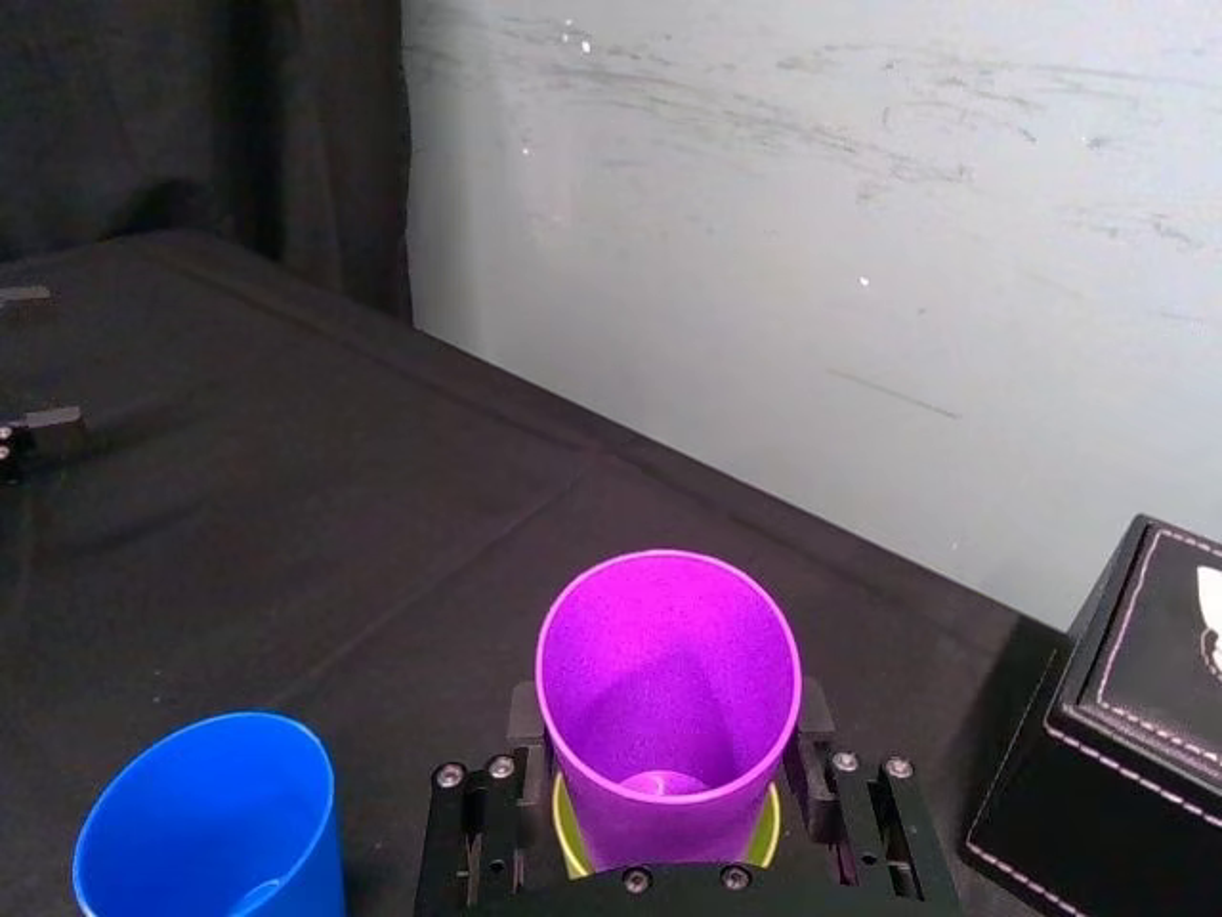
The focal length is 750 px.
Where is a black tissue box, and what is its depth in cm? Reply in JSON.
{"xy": [1127, 747], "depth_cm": 21.7}
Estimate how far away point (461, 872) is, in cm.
13.8
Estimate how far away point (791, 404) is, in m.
0.729
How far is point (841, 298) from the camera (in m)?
0.647
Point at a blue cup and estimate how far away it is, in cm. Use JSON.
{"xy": [207, 820], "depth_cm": 23.6}
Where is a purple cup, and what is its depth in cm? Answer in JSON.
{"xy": [669, 698], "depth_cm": 20.1}
